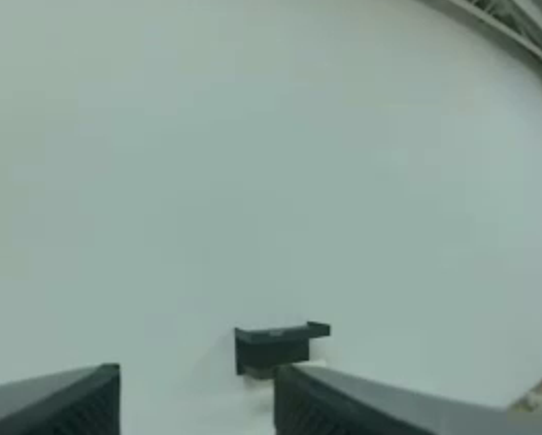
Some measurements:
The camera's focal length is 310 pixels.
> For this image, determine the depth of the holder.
57.9 cm.
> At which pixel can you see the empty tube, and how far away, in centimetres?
I can't see the empty tube here.
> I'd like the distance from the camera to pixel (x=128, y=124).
60.3 cm.
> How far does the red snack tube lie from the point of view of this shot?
I can't find the red snack tube in this picture.
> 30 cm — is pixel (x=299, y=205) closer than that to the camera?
No.
